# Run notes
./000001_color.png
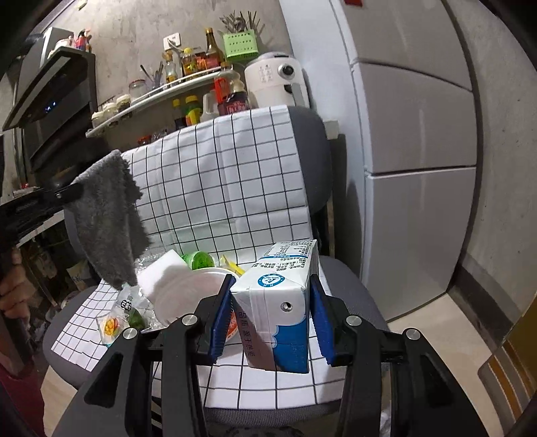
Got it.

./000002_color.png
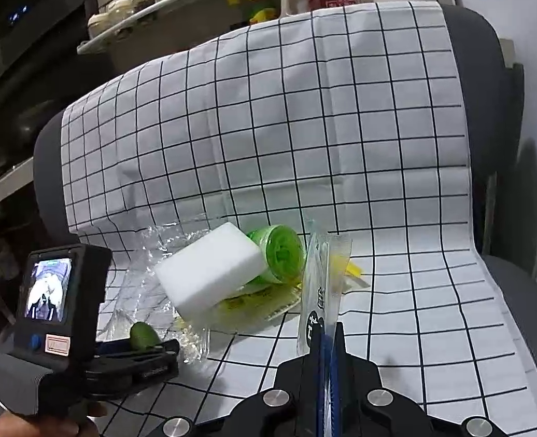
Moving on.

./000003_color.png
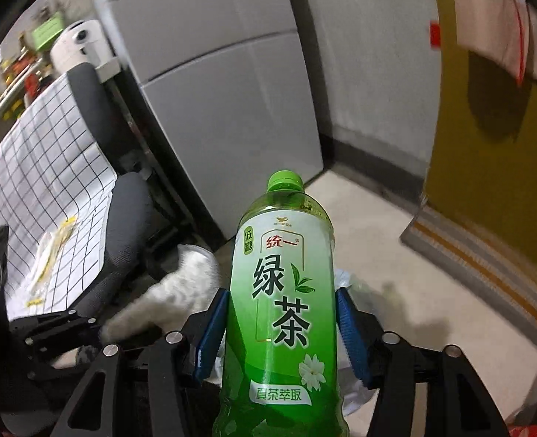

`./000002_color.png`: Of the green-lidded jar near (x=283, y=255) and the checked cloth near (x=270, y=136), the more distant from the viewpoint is the checked cloth.
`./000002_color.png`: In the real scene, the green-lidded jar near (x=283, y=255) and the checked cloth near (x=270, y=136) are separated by 16 cm, point to point.
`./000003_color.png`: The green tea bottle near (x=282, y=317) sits 9 cm from the camera.
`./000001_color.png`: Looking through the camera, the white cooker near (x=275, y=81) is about 57 cm away.
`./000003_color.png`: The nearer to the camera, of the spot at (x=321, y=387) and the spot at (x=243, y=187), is the spot at (x=321, y=387).
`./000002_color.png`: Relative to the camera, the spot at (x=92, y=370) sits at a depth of 16 cm.
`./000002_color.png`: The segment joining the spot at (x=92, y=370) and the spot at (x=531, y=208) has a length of 62 cm.
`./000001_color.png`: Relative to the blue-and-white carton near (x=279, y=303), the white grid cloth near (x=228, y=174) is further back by 35 cm.
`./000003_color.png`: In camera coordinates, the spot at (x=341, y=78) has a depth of 65 cm.
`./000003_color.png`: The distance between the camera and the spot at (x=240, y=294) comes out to 10 cm.
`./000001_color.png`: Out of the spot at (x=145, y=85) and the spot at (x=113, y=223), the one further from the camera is the spot at (x=145, y=85).
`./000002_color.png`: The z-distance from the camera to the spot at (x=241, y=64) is 41 cm.
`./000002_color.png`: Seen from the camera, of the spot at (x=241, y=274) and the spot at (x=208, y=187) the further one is the spot at (x=208, y=187).
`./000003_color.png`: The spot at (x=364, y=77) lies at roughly 58 cm from the camera.
